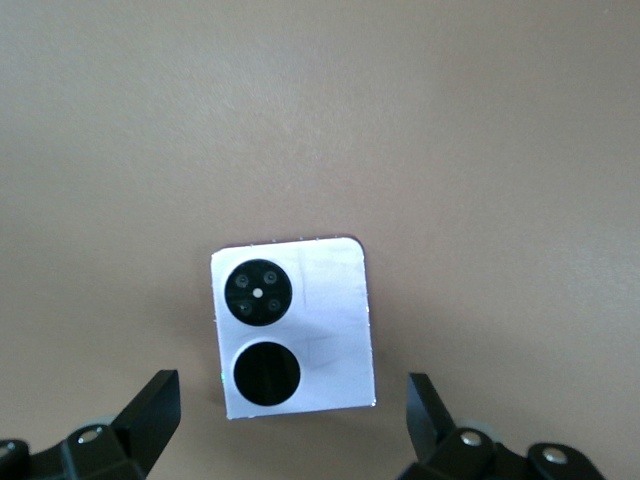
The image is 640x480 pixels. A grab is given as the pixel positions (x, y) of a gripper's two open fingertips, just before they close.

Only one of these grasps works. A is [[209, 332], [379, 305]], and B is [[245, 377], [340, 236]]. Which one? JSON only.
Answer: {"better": "A", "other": "too_narrow"}

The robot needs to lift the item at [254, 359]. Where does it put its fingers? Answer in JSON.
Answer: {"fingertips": [[208, 333], [381, 315]]}

